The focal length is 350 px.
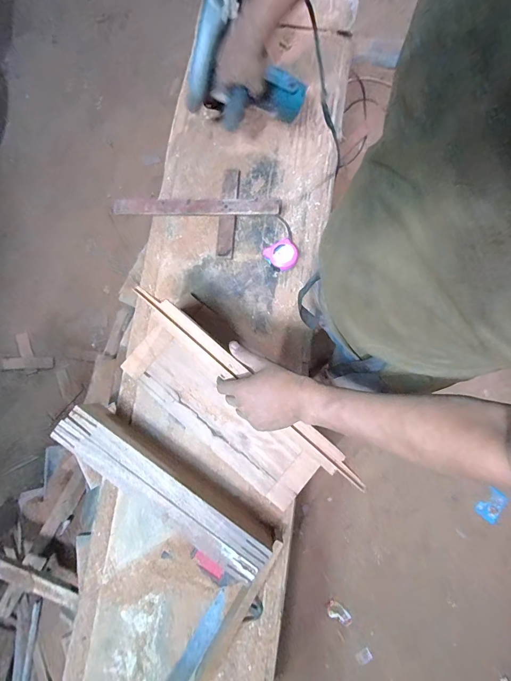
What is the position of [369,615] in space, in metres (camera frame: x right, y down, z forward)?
(0.441, 1.065, 1.341)

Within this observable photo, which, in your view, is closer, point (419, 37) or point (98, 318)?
point (419, 37)

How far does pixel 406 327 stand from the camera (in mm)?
340

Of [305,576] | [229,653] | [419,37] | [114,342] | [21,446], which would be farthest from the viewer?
[21,446]

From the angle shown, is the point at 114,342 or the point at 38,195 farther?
the point at 38,195

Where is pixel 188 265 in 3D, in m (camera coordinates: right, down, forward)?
(-0.157, -0.175, 0.814)

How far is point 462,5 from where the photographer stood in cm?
17.9

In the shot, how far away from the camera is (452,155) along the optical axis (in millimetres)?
210

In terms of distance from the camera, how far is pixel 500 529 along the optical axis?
1.306 meters

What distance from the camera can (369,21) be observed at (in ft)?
5.172

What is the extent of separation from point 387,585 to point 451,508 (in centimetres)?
40.6

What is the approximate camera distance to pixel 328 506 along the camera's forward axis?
1.316m

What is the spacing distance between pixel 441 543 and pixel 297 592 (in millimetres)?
597

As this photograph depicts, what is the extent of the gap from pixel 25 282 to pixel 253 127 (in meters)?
1.457

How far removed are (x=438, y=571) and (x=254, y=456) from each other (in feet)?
3.847

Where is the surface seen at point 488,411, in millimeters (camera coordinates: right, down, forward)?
(233, 71, 347)

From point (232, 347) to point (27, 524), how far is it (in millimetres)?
1041

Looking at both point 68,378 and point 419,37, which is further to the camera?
point 68,378

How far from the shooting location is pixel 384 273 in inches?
12.55

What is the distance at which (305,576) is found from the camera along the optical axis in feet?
4.059

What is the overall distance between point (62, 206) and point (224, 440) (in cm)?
175.2

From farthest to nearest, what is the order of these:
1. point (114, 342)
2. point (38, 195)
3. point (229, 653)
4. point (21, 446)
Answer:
point (38, 195), point (21, 446), point (114, 342), point (229, 653)

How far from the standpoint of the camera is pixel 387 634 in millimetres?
1327
